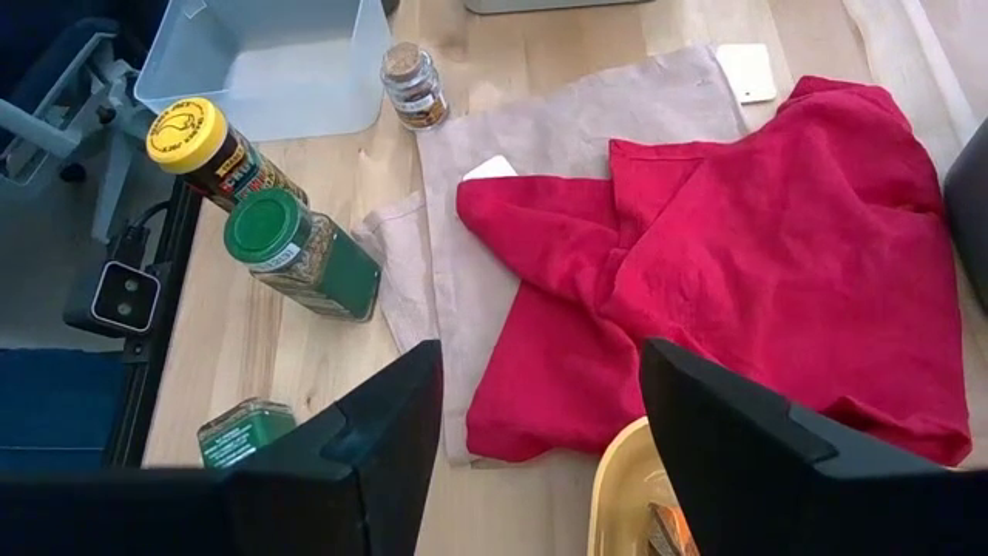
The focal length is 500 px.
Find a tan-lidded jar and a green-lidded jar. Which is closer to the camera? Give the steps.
Tan-lidded jar: pixel (411, 77), depth ≈ 35.6 cm
Green-lidded jar: pixel (294, 246), depth ≈ 26.2 cm
Depths: 26.2 < 35.6
Closer to the camera: green-lidded jar
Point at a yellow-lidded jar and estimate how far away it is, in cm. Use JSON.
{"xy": [203, 147], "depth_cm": 29.8}
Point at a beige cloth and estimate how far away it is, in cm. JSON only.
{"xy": [510, 139], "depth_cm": 37.7}
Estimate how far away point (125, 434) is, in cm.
35.1
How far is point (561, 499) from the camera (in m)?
0.283
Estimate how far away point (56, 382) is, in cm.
57.5
